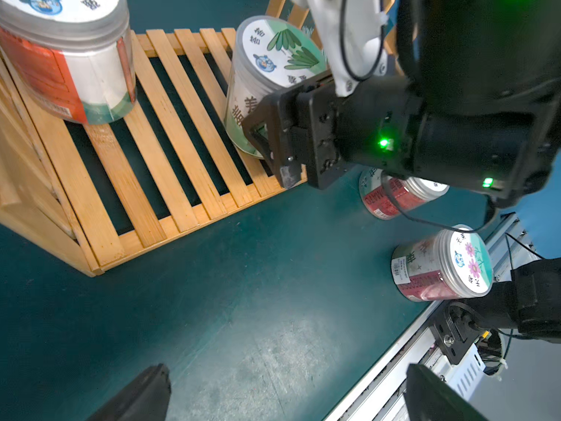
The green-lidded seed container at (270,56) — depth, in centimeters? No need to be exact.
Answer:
21 centimeters.
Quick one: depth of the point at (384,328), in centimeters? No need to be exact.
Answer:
31 centimeters.
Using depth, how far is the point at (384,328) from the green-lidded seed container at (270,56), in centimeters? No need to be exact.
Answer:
31 centimeters.
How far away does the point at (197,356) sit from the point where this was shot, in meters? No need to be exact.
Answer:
0.22 meters.
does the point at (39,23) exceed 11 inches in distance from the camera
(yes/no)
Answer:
No.
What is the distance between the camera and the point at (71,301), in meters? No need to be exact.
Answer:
0.20 meters.
